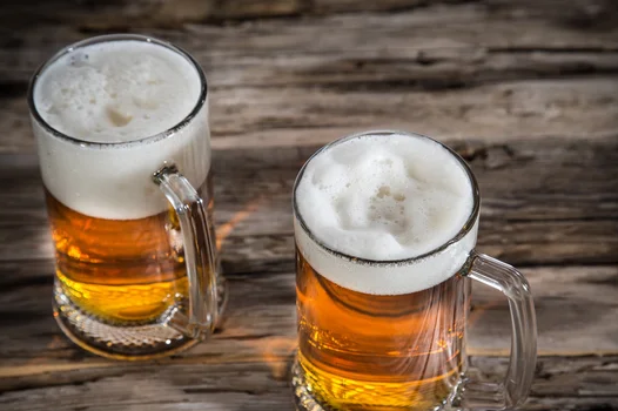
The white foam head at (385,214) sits 28.3 inches from the camera.
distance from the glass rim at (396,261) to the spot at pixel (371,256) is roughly 0.5 inches
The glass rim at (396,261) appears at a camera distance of 27.0 inches.
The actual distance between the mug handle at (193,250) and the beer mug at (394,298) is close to 4.6 inches.
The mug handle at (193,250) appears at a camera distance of 30.4 inches.
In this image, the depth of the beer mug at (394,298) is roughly 27.7 inches.
